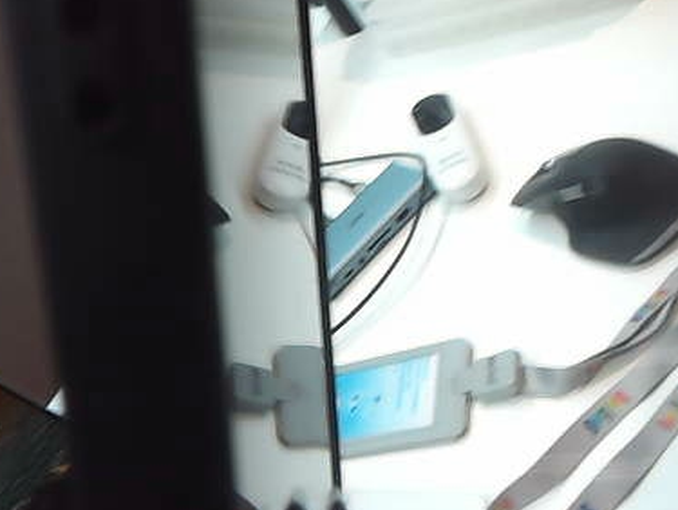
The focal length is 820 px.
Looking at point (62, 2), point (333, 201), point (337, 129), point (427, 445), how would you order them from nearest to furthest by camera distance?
point (62, 2), point (427, 445), point (333, 201), point (337, 129)

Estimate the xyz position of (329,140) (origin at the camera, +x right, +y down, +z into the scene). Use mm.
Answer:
(-8, -105, 744)

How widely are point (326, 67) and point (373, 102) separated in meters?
0.123

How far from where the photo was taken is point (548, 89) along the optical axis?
0.624m

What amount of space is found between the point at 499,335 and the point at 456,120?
0.203 meters

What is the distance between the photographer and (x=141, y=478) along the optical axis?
71 mm

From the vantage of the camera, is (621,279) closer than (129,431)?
No

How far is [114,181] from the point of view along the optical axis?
0.214ft

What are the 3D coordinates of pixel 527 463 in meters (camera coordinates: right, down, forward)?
(0.095, 0.106, 0.421)

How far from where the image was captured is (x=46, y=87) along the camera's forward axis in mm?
63

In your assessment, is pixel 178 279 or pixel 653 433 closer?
pixel 178 279

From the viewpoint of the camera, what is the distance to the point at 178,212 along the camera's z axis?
6.6 cm

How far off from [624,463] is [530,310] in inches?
4.62

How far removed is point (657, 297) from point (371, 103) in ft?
1.231

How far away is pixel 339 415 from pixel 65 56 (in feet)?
1.507

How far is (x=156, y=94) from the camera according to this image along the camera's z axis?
6.4 centimetres

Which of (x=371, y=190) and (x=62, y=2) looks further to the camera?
(x=371, y=190)

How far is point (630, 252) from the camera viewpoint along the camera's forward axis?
1.523ft

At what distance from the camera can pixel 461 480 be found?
1.425 ft

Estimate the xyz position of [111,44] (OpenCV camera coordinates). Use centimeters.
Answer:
(-1.7, -1.6, 6.2)

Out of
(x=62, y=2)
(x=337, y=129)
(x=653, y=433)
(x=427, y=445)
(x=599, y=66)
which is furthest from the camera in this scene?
(x=337, y=129)

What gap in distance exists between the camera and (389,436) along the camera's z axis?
473 mm

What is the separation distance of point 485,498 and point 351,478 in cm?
8.5
